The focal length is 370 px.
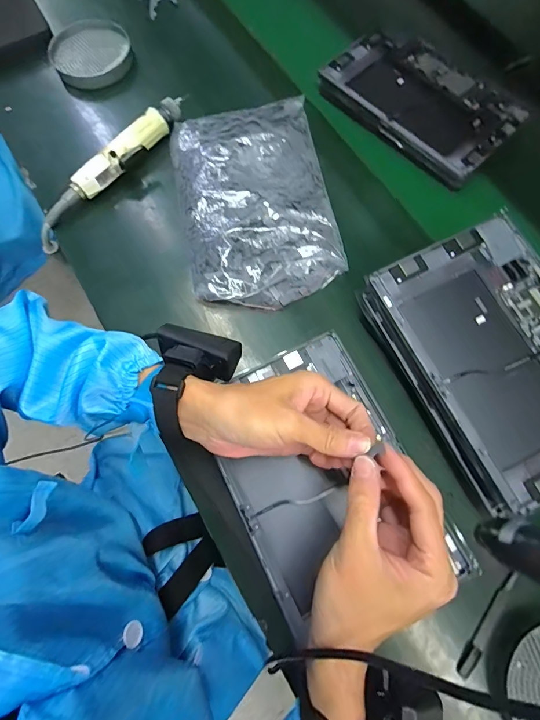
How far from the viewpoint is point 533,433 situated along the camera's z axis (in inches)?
13.20

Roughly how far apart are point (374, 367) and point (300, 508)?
0.18 metres

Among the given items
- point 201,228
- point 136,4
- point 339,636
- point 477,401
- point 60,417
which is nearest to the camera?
point 339,636

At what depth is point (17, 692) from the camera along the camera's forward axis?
0.575 feet

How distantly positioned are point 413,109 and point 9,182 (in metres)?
0.66

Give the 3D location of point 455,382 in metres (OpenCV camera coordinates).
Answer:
(0.177, 0.022, 0.348)

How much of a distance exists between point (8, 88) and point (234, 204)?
16.29 inches

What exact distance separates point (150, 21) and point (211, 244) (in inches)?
17.70

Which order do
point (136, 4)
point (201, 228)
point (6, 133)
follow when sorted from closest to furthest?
point (201, 228)
point (6, 133)
point (136, 4)

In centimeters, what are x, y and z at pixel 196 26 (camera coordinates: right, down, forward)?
(-11.7, -52.9, 58.0)

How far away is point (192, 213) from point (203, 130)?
128 mm

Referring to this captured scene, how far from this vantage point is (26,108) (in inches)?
20.90

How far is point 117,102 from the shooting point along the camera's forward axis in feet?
1.77

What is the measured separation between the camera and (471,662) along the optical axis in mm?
328

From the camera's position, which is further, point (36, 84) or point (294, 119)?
point (36, 84)

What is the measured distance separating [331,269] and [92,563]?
0.37 m

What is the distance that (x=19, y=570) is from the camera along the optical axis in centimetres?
22.3

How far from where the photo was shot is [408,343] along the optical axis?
361 millimetres

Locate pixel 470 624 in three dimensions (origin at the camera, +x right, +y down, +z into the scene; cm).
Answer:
(18.7, 24.7, 34.2)

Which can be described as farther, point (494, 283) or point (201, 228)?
point (201, 228)

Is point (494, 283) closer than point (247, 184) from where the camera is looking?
Yes

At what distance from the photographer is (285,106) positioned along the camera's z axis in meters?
0.49

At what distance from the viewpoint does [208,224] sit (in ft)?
1.43
